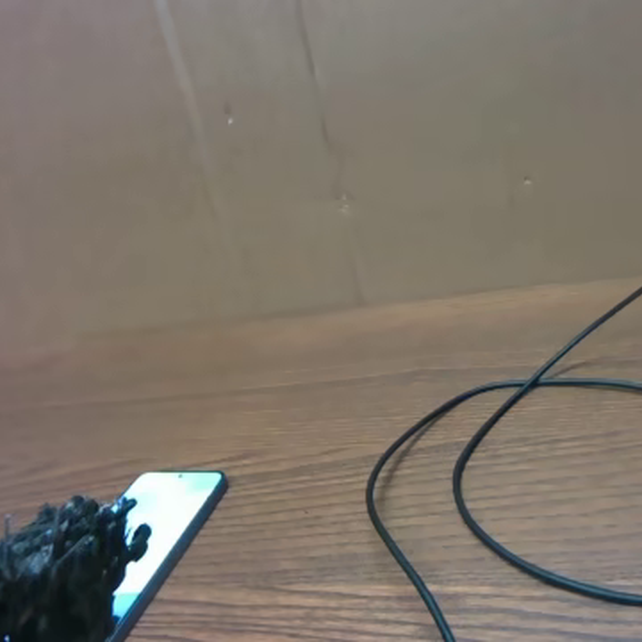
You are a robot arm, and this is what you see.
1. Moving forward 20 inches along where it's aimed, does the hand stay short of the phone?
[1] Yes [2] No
[2]
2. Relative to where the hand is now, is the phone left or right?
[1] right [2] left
[2]
